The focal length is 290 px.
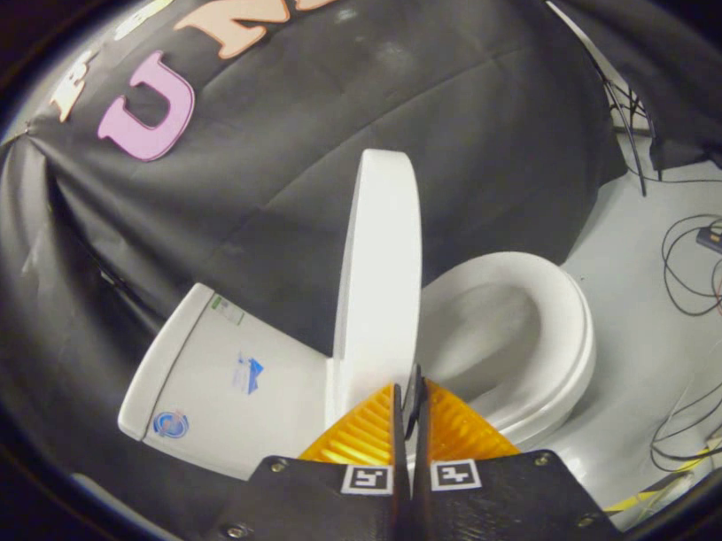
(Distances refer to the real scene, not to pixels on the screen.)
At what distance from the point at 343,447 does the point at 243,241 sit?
73.3 centimetres

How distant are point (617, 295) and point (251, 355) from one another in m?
0.881

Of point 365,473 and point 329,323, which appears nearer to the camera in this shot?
point 365,473

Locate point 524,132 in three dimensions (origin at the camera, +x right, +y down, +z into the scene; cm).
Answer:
(39.1, -40.8, 56.8)

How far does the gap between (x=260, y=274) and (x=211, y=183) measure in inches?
12.49

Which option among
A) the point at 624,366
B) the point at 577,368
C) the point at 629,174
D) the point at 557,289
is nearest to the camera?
the point at 577,368

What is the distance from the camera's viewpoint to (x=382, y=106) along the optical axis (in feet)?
1.855

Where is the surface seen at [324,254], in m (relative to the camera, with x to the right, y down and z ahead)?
(-0.097, -0.048, 0.766)

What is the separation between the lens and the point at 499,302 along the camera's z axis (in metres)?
0.439

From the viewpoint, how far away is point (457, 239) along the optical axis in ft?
2.404

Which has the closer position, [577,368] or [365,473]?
[365,473]

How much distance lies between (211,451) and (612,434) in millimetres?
706

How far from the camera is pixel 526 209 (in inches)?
27.03

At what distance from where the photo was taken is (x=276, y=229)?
723 millimetres

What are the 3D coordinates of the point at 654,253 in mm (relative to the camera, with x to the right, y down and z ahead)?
(815, -65, 502)

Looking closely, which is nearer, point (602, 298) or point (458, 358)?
point (458, 358)

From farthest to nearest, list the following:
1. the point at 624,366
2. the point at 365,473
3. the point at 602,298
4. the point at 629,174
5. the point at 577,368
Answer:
the point at 629,174 → the point at 602,298 → the point at 624,366 → the point at 577,368 → the point at 365,473

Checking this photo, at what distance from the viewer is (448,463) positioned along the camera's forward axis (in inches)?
2.58

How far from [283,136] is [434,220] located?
1.444 ft

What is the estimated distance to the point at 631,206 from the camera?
663 millimetres

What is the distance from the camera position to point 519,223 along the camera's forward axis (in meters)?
0.709

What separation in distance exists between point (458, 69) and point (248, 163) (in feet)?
1.832

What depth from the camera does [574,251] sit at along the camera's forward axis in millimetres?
770
